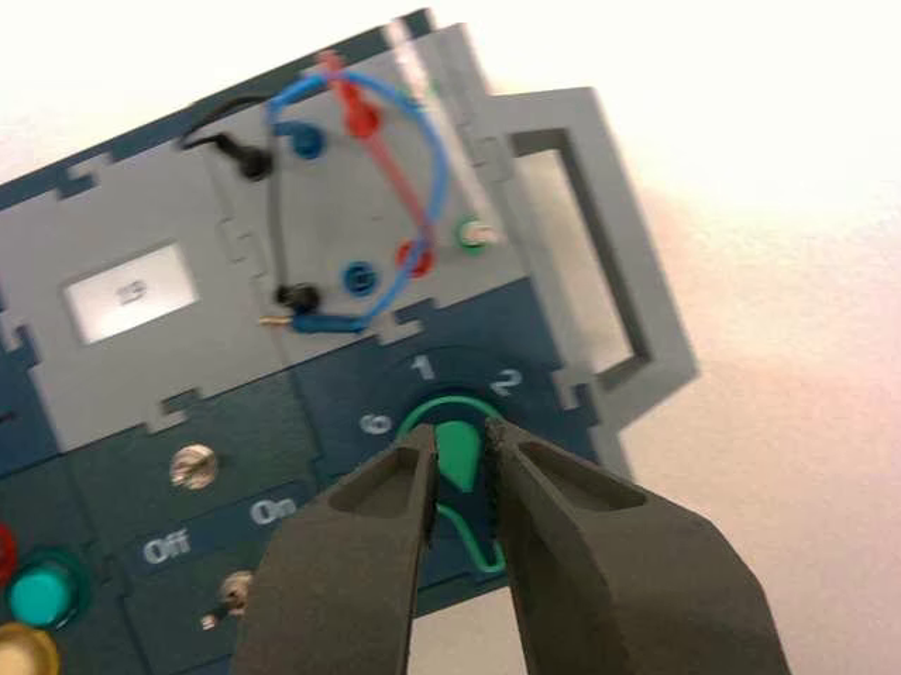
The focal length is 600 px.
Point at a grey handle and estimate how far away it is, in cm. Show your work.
Position in the image: (550, 120)
Edge pixels: (539, 93), (655, 403)
Apparent size = √((655 - 539)² + (403 - 93)²) = 331 px
Physical size ≈ 12.3 cm
Depth = focal length · physical size / apparent size = 600 · 12.3 / 331 = 22.3 cm
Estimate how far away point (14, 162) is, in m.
0.320
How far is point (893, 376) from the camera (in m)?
0.300
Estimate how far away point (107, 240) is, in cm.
23.1
